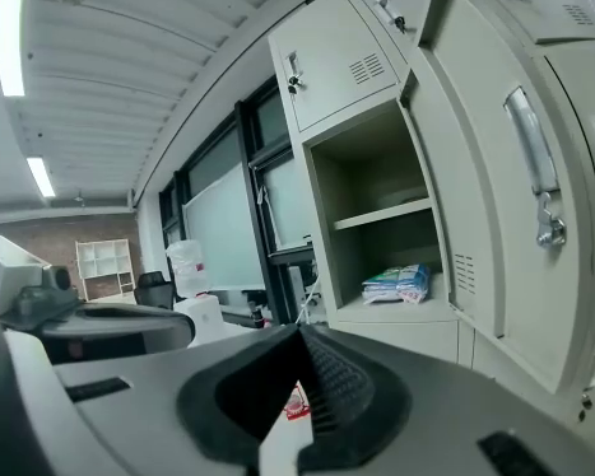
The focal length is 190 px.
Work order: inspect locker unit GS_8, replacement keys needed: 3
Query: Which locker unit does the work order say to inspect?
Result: GS_8
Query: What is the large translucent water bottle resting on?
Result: A white water dispenser
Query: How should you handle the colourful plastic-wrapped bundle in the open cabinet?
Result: Grip it gently so the wrapping doesn't tear
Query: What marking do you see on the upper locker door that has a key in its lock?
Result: It has a set of short slanted vent slots.
Query: What's the distance from my viewpoint to point column 219, row 251 in m?
Result: 2.13 metres
Query: Could you estimate how far the point at column 396, row 283 is from the camera in m?
Result: 0.40 metres
